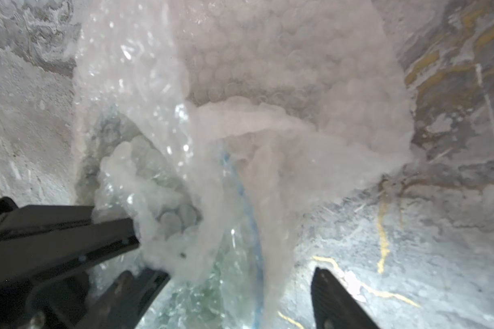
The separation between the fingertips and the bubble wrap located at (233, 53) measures 11 centimetres.
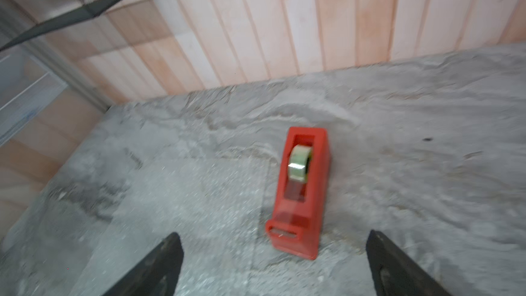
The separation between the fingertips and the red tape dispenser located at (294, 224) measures 16 centimetres.
